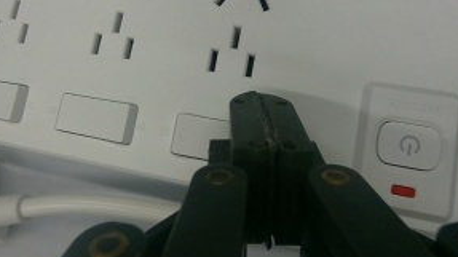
<question>To get to the power strip @ x=88, y=42 in this view, which way must the small red indicator @ x=401, y=190 slide, left or right?</question>
<answer>left</answer>
<question>Where is the power strip @ x=88, y=42 relative to the power button @ x=407, y=141 in the image, left or right?</question>
<answer>left</answer>
<question>The power button @ x=407, y=141 wider than 40mm? Answer yes or no.</question>
<answer>no</answer>
<question>Which vertical direction in the image is the small red indicator @ x=401, y=190 from the power strip @ x=88, y=42? Answer up or down.</question>
<answer>down</answer>
<question>On the screen, to get to the small red indicator @ x=401, y=190, which vertical direction does the power button @ x=407, y=141 need to take?</question>
<answer>down</answer>
